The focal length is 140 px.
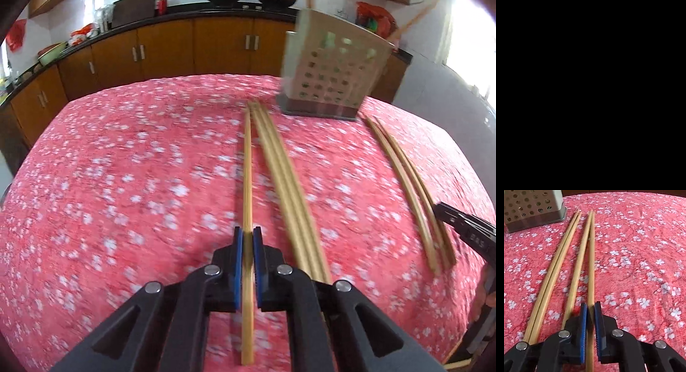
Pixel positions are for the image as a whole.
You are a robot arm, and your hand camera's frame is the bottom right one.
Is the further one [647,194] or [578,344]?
[647,194]

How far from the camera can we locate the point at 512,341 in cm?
11.9

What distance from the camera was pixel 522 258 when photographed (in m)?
0.188

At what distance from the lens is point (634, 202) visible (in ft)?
0.856

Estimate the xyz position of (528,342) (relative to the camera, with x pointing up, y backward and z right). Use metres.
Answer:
(-0.061, -0.114, -0.063)

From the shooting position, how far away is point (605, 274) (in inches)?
6.18

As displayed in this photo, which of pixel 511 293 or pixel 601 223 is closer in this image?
pixel 511 293

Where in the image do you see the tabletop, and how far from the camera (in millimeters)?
(680,272), 147 millimeters

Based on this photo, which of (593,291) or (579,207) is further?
(579,207)

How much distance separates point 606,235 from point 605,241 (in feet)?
0.052

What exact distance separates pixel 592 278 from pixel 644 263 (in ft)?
0.218

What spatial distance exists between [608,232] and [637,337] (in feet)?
0.512

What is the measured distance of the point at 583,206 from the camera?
265 millimetres

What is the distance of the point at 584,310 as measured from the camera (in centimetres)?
10.9

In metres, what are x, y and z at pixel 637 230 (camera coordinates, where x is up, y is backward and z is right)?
(0.079, -0.201, 0.068)

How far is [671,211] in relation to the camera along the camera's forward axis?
23.4 cm

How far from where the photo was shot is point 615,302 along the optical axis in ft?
0.447

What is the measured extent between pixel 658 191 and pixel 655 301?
4.958ft
